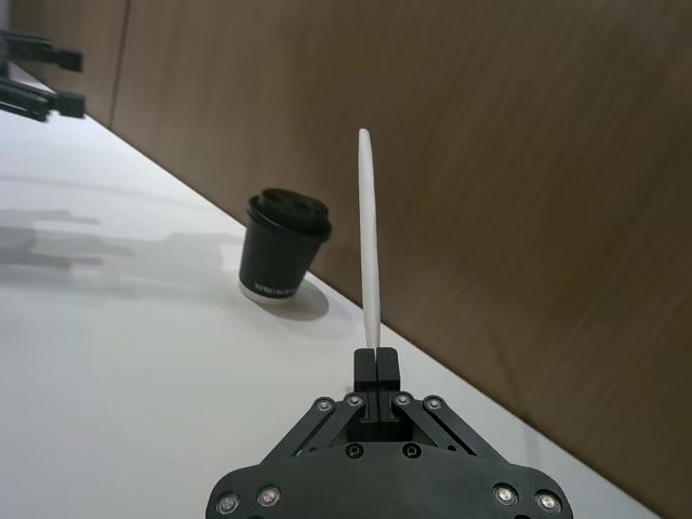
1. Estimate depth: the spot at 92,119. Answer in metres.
0.737 metres.
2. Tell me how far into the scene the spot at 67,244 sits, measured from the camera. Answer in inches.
16.4 inches.
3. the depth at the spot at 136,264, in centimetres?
43.2 centimetres.
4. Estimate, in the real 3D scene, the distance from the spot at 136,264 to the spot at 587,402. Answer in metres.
0.470 metres.
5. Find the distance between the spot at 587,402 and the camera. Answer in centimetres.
41.1 centimetres.
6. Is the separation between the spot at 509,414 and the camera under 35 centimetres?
No.
